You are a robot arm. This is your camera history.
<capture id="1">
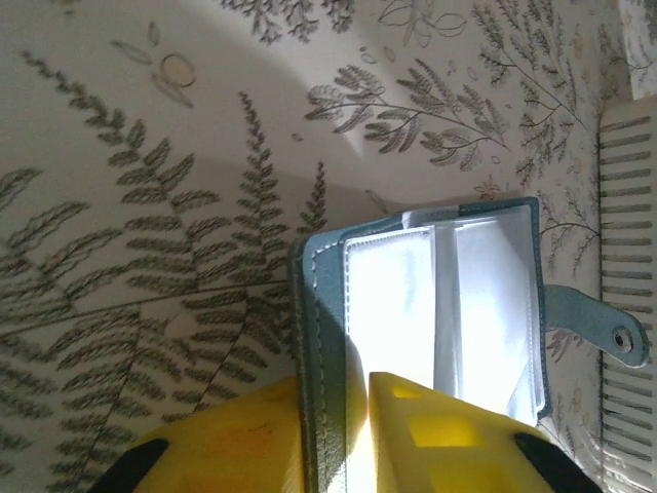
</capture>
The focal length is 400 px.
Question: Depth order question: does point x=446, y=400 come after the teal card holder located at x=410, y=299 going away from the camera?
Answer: no

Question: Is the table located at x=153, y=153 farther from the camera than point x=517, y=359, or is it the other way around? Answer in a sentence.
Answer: Of the table located at x=153, y=153 and point x=517, y=359, the one with the larger depth is point x=517, y=359.

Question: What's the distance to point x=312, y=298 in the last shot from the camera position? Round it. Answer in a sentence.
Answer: The camera is separated from point x=312, y=298 in the last shot by 0.09 m.

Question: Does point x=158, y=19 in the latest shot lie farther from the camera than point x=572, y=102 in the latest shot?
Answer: no

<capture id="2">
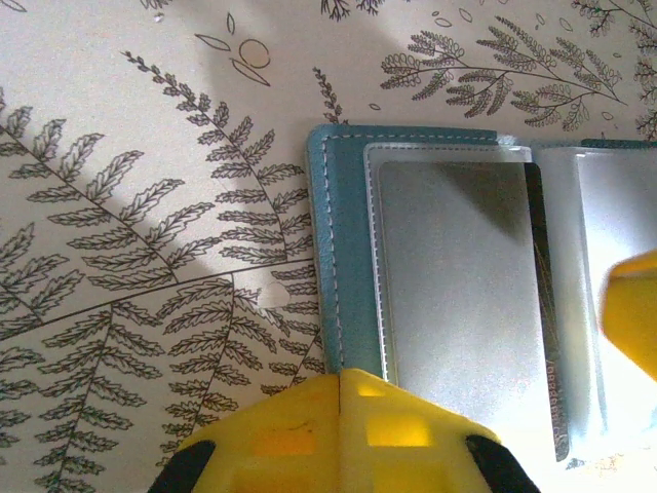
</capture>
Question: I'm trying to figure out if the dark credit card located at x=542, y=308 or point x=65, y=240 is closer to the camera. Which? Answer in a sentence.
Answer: Of the dark credit card located at x=542, y=308 and point x=65, y=240, the camera is closer to point x=65, y=240.

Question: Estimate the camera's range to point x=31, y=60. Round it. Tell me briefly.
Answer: Point x=31, y=60 lies at roughly 0.08 m from the camera.

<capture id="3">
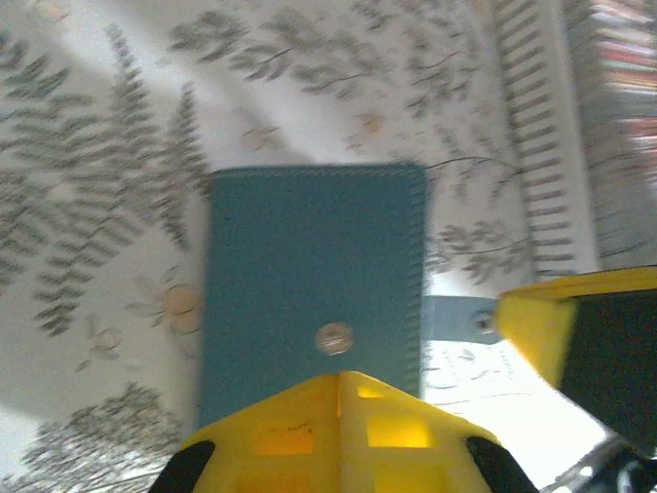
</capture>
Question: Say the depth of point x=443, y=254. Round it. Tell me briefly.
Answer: From the lens, point x=443, y=254 is about 0.21 m away.

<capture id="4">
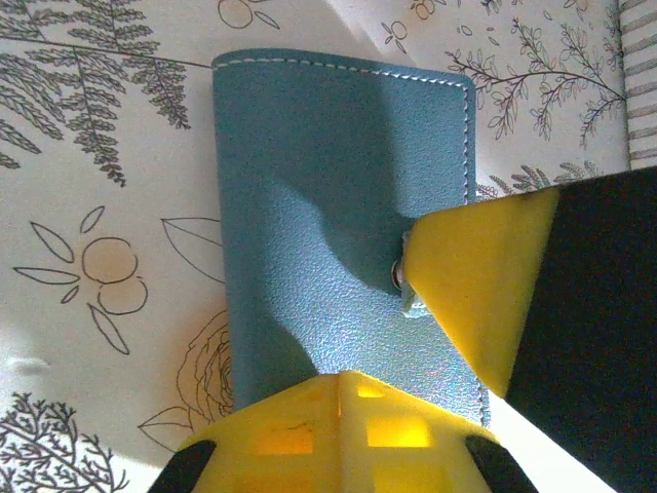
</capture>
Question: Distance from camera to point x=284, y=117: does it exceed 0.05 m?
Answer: yes

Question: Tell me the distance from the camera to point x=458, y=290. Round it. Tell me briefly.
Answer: The image puts point x=458, y=290 at a depth of 0.07 m.

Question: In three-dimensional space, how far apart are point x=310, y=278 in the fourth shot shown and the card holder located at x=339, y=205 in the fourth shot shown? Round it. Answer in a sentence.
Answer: The direct distance between point x=310, y=278 in the fourth shot shown and the card holder located at x=339, y=205 in the fourth shot shown works out to 0.02 m.

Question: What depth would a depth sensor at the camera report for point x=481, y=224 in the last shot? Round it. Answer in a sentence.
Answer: The depth of point x=481, y=224 in the last shot is 0.07 m.

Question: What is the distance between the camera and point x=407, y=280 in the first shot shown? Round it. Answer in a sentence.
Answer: The image puts point x=407, y=280 in the first shot shown at a depth of 0.12 m.

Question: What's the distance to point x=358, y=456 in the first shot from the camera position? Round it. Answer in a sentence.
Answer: Along the camera's viewing axis, point x=358, y=456 in the first shot is 0.10 m out.

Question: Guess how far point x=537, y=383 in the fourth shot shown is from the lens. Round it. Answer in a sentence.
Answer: The depth of point x=537, y=383 in the fourth shot shown is 0.06 m.

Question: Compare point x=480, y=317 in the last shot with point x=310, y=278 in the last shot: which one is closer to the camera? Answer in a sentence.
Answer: Of the two, point x=480, y=317 in the last shot and point x=310, y=278 in the last shot, the one nearest the camera is point x=480, y=317 in the last shot.

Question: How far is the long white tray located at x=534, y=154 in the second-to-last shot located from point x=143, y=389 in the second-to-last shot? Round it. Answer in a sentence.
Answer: Measured point to point, the long white tray located at x=534, y=154 in the second-to-last shot and point x=143, y=389 in the second-to-last shot are 0.25 m apart.

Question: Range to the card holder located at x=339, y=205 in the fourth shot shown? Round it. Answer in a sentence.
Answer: The estimated depth of the card holder located at x=339, y=205 in the fourth shot shown from the camera is 0.09 m.

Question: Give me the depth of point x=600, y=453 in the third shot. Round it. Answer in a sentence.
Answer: Along the camera's viewing axis, point x=600, y=453 in the third shot is 0.29 m out.

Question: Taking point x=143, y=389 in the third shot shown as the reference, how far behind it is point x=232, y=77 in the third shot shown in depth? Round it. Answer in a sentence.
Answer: Subtracting the depth of point x=143, y=389 in the third shot shown from that of point x=232, y=77 in the third shot shown gives 0.03 m.

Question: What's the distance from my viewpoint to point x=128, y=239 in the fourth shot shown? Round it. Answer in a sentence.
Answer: Along the camera's viewing axis, point x=128, y=239 in the fourth shot shown is 0.09 m out.

